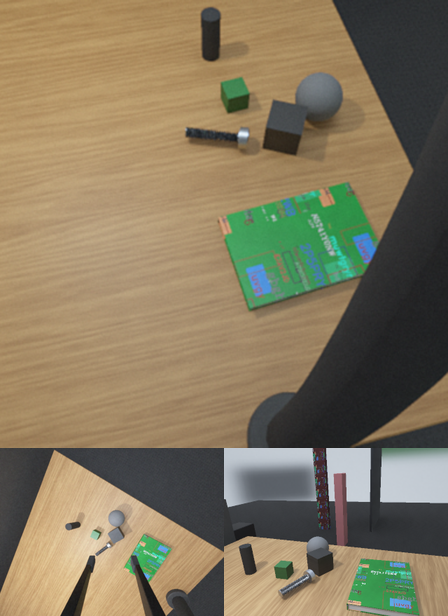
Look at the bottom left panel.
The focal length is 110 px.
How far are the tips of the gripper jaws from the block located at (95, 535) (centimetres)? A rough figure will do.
Roughly 31cm.
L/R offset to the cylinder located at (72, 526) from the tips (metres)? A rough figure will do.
Maybe 0.16m left.
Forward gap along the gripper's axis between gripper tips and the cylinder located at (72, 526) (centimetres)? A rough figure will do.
Something like 27cm.
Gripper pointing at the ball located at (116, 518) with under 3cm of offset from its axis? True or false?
true
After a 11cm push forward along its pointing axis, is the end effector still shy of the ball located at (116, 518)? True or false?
true
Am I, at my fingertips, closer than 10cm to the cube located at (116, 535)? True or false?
false
